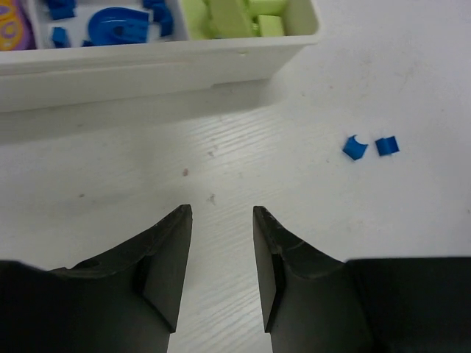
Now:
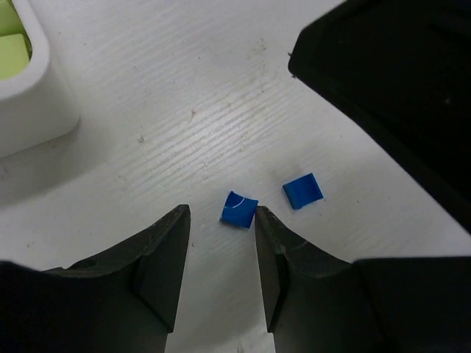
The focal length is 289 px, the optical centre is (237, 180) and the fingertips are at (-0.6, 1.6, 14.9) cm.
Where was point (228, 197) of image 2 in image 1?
[348, 139]
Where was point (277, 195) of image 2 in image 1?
[371, 145]
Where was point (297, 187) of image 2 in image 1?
[383, 142]
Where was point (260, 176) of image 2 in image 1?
[363, 132]
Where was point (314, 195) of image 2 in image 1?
[394, 149]
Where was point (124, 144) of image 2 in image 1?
[293, 94]
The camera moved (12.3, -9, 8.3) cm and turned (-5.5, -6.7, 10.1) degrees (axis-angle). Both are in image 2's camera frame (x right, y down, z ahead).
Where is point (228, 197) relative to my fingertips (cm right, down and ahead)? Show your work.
Same point in image 1: (348, 139)
Lens distortion: small
Without the rotation = (348, 139) rotated by (5.5, 6.7, -10.1) degrees = (379, 84)
Parallax in x = 379 - 228 = 151 px
Pixels from centre = 379 - 237 = 142 px
Depth = (focal length * move right - pixels from centre * move ahead) / parallax = (289 * 12.3 - 142 * 8.3) / 151 = (3554.7 - 1178.6) / 151 = 2376.1 / 151 = 15.7 cm
Right of the camera = (x - centre x) * depth / focal length = (228 - 237) * 15.7 / 289 = -0.5 cm
Down from the camera = (y - centre y) * depth / focal length = (197 - 180) * 15.7 / 289 = 0.9 cm
Offset = (right, down, depth) - fingertips = (-0.5, 0.9, 15.7) - (-0.6, 1.6, 14.9) = (0.1, -0.7, 0.8) cm
Between the fingers? maybe
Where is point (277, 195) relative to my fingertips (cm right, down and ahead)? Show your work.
Same point in image 1: (371, 145)
Lens distortion: small
Without the rotation = (371, 145) rotated by (5.5, 6.7, -10.1) degrees = (406, 85)
Parallax in x = 406 - 277 = 129 px
Pixels from centre = 406 - 237 = 169 px
Depth = (focal length * move right - pixels from centre * move ahead) / parallax = (289 * 12.3 - 169 * 8.3) / 129 = (3554.7 - 1402.7) / 129 = 2152 / 129 = 16.7 cm
Right of the camera = (x - centre x) * depth / focal length = (277 - 237) * 16.7 / 289 = 2.3 cm
Down from the camera = (y - centre y) * depth / focal length = (195 - 180) * 16.7 / 289 = 0.9 cm
Offset = (right, down, depth) - fingertips = (2.3, 0.9, 16.7) - (-0.6, 1.6, 14.9) = (2.9, -0.7, 1.8) cm
Between the fingers? no
